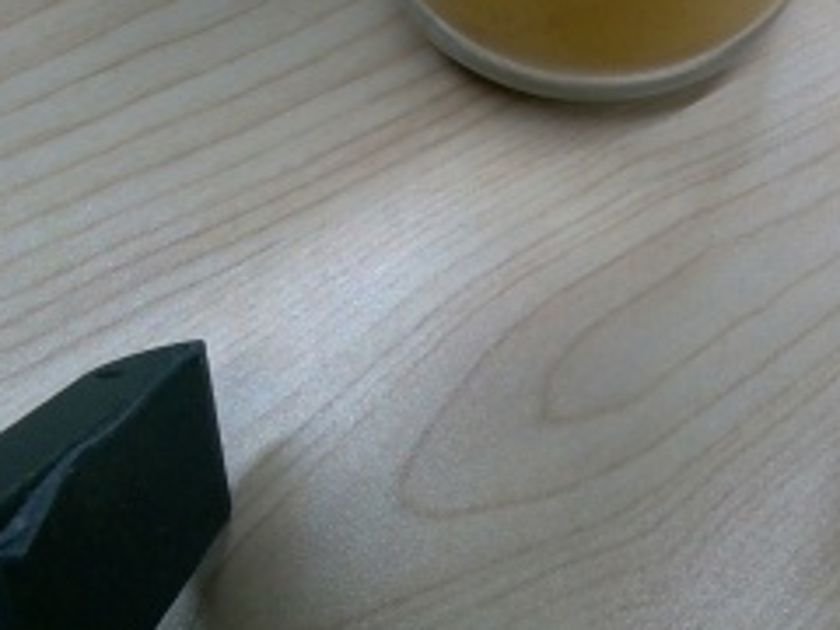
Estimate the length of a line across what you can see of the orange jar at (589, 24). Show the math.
Real size ≈ 7.2 cm
Endpoints: (421, 24), (761, 24)
Size in the image = 761 - 421 = 340 px
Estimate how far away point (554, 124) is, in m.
0.157
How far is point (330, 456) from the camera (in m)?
0.126
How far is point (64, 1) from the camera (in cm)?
17.1
